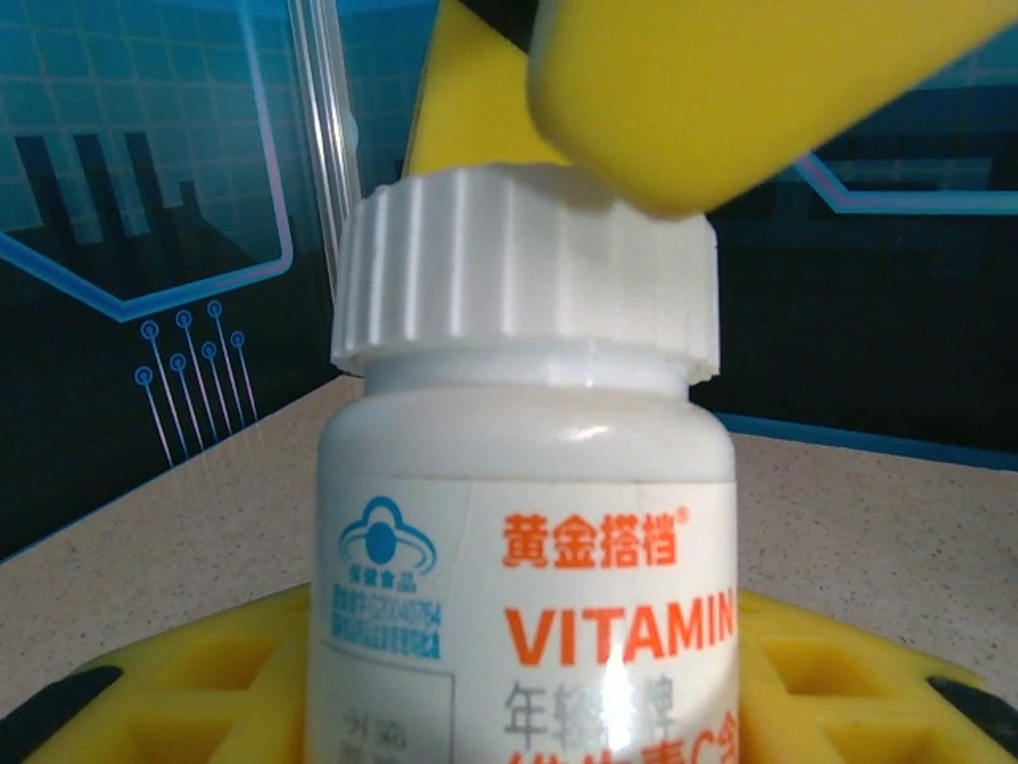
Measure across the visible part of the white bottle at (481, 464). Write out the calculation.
True size ≈ 3.7 cm
Endpoints: (320, 464), (732, 464)
Size in the image = 732 − 320 = 412 px
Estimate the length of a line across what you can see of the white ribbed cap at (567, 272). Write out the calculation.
True size ≈ 3.5 cm
Endpoints: (341, 266), (715, 277)
Size in the image = √((715 − 341)² + (277 − 266)²) = 374 px
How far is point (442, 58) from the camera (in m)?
0.12
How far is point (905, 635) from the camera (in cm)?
34.9
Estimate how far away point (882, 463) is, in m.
0.52
